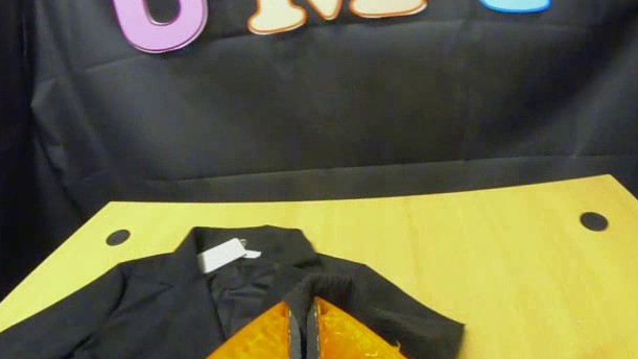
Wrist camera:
From the lens, the black jacket at (156, 317) is about fifteen inches away.
The actual distance between the black jacket at (156, 317) and pixel (383, 213) is close to fifteen inches.
In camera coordinates, pixel (441, 95) has a depth of twenty-six inches.
The distance between the lens and the yellow wooden table at (521, 296) is thirteen inches.
